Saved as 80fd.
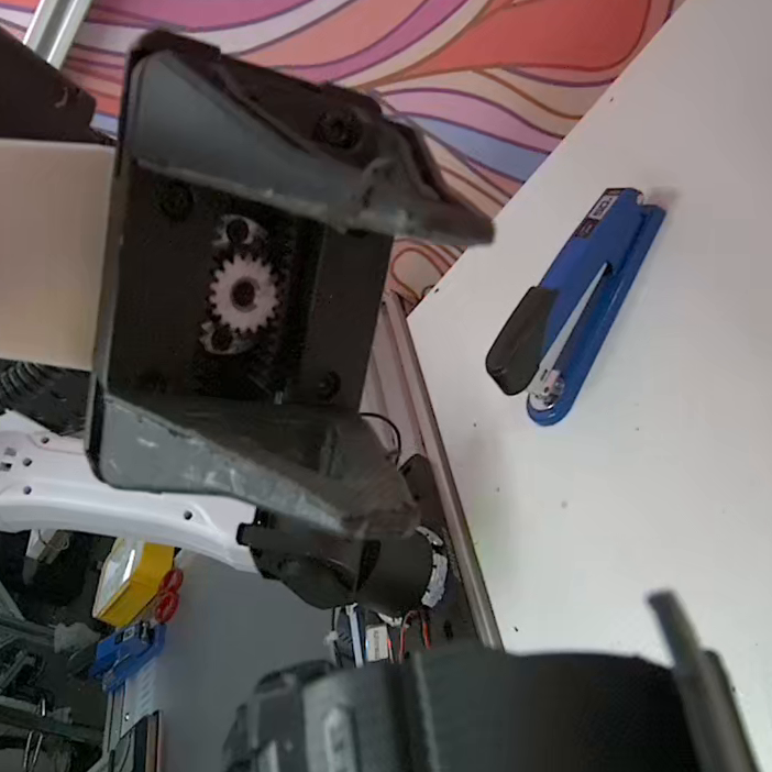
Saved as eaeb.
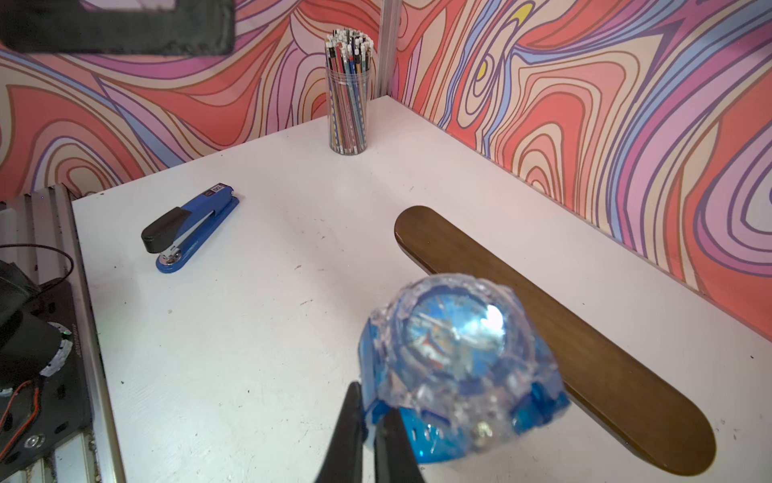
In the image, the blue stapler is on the left.
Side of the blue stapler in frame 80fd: right.
